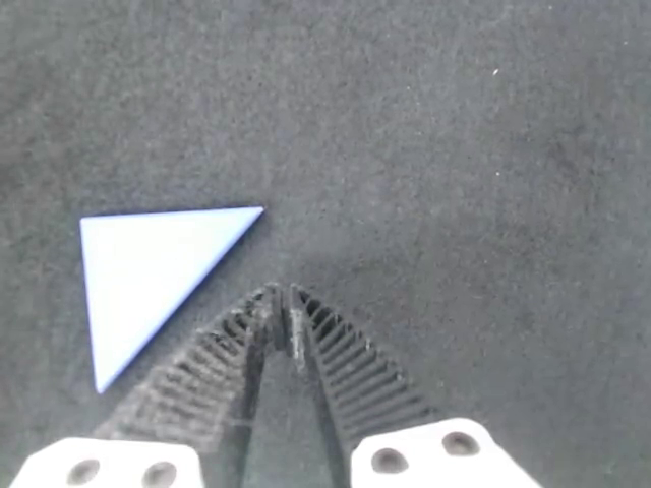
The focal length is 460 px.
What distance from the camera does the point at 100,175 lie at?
13.2 cm

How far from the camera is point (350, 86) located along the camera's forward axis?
0.142 meters

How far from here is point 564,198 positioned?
0.154 meters

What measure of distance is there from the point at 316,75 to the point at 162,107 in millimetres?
47

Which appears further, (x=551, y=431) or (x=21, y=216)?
(x=551, y=431)

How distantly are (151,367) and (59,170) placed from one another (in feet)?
0.205

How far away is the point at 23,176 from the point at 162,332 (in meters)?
0.059

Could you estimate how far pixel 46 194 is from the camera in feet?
0.428

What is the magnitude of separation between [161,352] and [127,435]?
6.1 cm

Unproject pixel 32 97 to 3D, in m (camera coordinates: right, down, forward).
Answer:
(-0.085, -0.041, 0.129)

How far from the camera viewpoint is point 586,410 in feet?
0.523

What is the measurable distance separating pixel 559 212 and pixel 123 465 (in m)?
0.143

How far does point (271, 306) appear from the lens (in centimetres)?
11.8

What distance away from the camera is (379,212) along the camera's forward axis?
0.145m

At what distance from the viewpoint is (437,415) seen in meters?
0.086

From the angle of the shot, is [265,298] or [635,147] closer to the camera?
[265,298]

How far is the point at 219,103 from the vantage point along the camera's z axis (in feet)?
0.447

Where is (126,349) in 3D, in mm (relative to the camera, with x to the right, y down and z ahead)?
(-59, 30, 130)

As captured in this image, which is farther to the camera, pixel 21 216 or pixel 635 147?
pixel 635 147

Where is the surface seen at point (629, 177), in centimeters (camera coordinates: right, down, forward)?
(10.0, -2.3, 15.7)

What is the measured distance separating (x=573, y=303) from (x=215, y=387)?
12.4 centimetres
